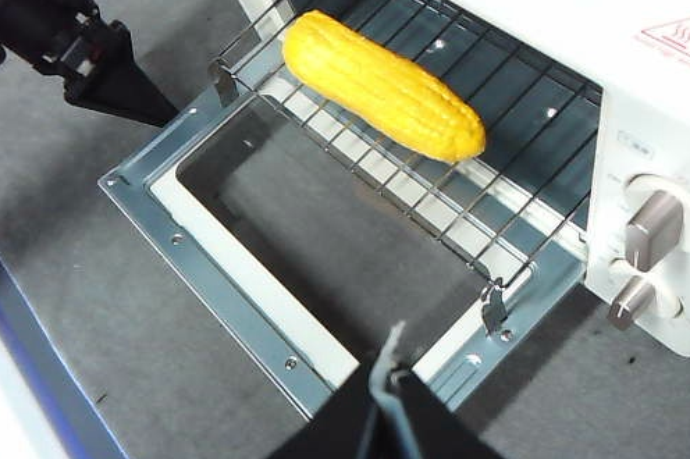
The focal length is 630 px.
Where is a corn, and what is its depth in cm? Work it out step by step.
Pixel: (381, 85)
Endpoints: (366, 120), (405, 58)
Span in the image = √((405 - 366)² + (120 - 58)²) = 73 px
Real span ≈ 4.0 cm
Depth = focal length × real span / span in the image = 630 × 4.0 / 73 = 34.5 cm
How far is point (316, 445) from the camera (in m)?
0.090
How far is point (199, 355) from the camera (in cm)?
42.2
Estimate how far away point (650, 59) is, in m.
0.198
